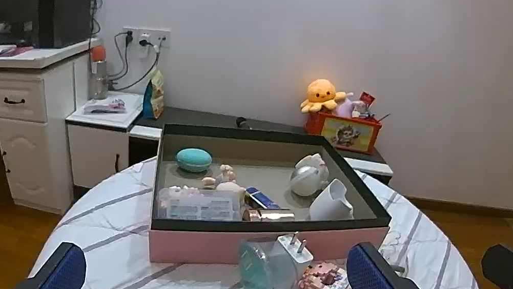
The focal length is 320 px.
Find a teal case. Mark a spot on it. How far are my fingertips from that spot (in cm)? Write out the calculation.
Where the fingertips would meet: pixel (212, 236), depth ≈ 13.1 cm
Teal case: pixel (194, 158), depth ≈ 45.8 cm
Forward = object depth − fingertip depth = 45.8 − 13.1 = 32.7 cm
Right of the fingertips ≈ -2.7 cm
Down from the fingertips ≈ -2.7 cm
Straight-line distance = √(forward² + right² + down²) = √(32.7² + (-2.7)² + (-2.7)²) = 32.9 cm
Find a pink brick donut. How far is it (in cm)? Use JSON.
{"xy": [324, 281], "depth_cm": 28.9}
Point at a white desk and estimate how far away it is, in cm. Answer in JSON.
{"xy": [16, 62], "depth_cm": 99.6}
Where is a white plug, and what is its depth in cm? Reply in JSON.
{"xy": [293, 250], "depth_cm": 28.9}
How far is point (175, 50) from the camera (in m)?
1.463
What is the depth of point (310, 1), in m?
1.300
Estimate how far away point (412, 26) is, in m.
1.275
